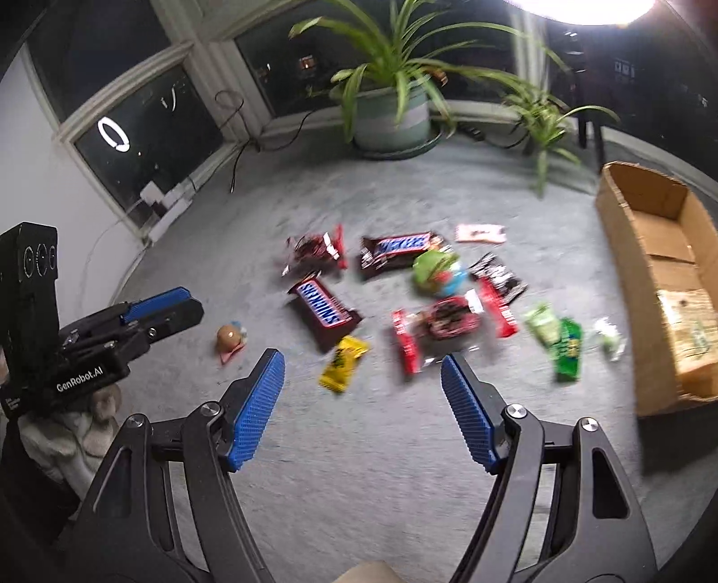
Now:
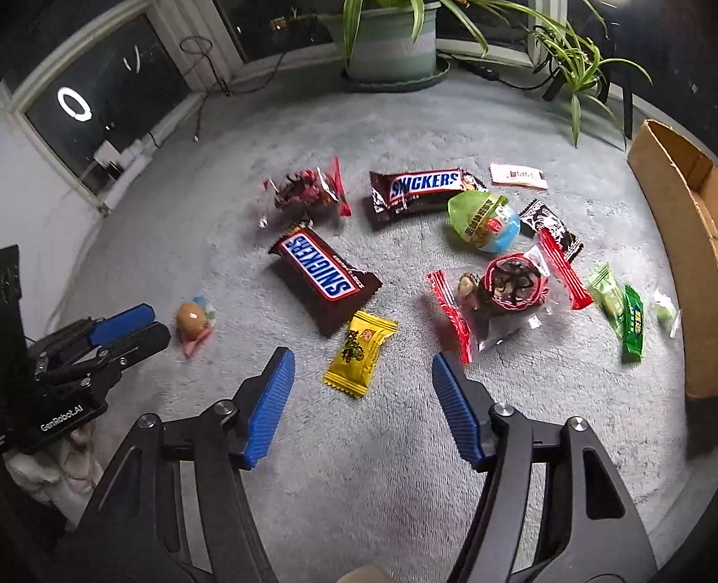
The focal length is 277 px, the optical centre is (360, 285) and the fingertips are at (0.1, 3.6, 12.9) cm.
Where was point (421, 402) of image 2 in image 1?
[383, 399]
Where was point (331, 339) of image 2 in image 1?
[327, 354]
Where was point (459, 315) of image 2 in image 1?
[411, 340]
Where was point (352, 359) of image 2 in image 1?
[337, 367]
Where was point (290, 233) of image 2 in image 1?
[303, 280]
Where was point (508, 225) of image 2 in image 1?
[454, 276]
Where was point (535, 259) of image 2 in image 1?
[469, 301]
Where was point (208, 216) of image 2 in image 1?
[239, 263]
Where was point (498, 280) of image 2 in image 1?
[439, 315]
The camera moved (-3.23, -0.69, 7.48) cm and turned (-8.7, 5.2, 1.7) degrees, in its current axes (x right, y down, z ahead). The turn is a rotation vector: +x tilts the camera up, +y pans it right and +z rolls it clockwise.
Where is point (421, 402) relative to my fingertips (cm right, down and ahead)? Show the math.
Same point in image 1: (383, 399)
Lens distortion: small
With the camera's turn undone = (383, 399) rotated by (8.7, -5.2, -1.7) degrees = (360, 352)
Parallax in x = 360 - 421 = -61 px
Pixels from centre = 360 - 360 = 0 px
Depth = (focal length · move right - pixels from centre · move ahead) / parallax = (277 · (-3.23) - 0 · 7.48) / (-61) = (-894.71 - 0) / (-61) = -894.71 / (-61) = 14.7 cm
Right of the camera ≈ 3.5 cm
Down from the camera ≈ 6.7 cm
Offset = (right, down, depth) - fingertips = (3.5, 6.7, 14.7) - (0.1, 3.6, 12.9) = (3.4, 3.1, 1.8) cm
Between the fingers? no
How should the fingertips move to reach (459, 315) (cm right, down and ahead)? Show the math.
Same point in image 1: (411, 340)
Lens distortion: small
With the camera's turn undone = (411, 340) rotated by (8.7, -5.2, -1.7) degrees = (386, 296)
Parallax in x = 386 - 459 = -73 px
Pixels from centre = 386 - 360 = 26 px
Depth = (focal length · move right - pixels from centre · move ahead) / parallax = (277 · (-3.23) - 26 · 7.48) / (-73) = (-894.71 - 194.48) / (-73) = -1089.19 / (-73) = 14.9 cm
Right of the camera ≈ 5.6 cm
Down from the camera ≈ 1.7 cm
Offset = (right, down, depth) - fingertips = (5.6, 1.7, 14.9) - (0.1, 3.6, 12.9) = (5.5, -1.9, 2.0) cm
Between the fingers? no
